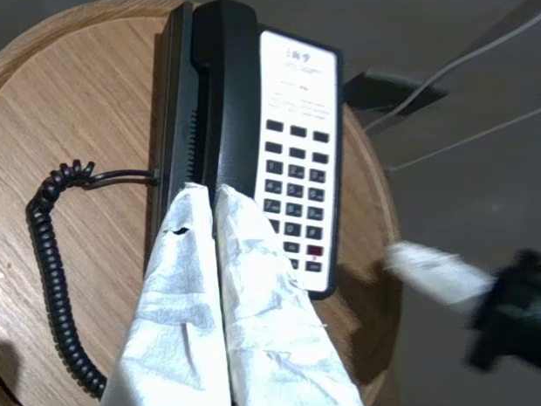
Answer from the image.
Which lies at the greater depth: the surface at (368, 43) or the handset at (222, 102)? the surface at (368, 43)
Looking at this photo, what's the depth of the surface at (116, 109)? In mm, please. approximately 450 millimeters
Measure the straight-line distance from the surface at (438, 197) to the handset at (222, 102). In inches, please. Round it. approximately 35 inches
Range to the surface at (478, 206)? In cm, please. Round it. approximately 115 centimeters
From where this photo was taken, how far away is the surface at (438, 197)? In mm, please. approximately 1224 millimeters
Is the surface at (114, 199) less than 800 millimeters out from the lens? yes
